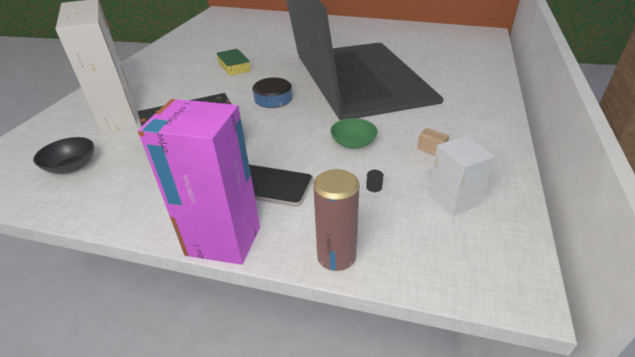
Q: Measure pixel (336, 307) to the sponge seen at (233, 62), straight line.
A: Taking depth into account, pixel (336, 307) and the sponge seen at (233, 62) are 86.5cm apart.
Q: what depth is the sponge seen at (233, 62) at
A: The distance between the lens and the sponge seen at (233, 62) is 98.6cm.
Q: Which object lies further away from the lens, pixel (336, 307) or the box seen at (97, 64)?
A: Comparing the box seen at (97, 64) and pixel (336, 307), the more distant object is pixel (336, 307).
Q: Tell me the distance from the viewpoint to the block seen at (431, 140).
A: The z-distance from the camera to the block seen at (431, 140) is 70.3cm.
